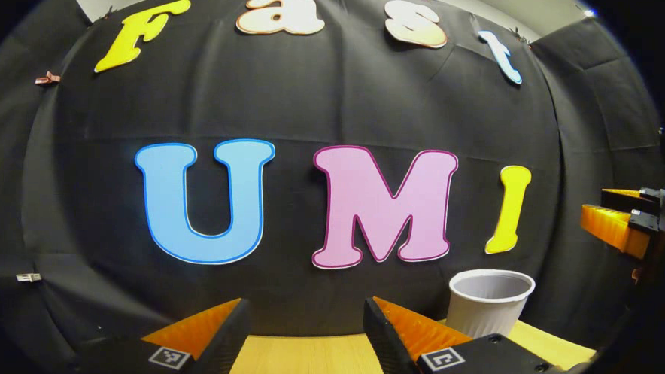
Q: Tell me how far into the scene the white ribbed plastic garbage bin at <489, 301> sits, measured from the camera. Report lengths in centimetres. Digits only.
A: 35.9
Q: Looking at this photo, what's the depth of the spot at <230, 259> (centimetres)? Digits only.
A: 45.4
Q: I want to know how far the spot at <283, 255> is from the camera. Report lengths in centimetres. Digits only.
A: 47.7
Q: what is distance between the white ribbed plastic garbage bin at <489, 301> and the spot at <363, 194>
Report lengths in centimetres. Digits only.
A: 37.6
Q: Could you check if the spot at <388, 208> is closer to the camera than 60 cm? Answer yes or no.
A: Yes.
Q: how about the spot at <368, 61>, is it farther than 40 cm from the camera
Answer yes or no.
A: Yes.
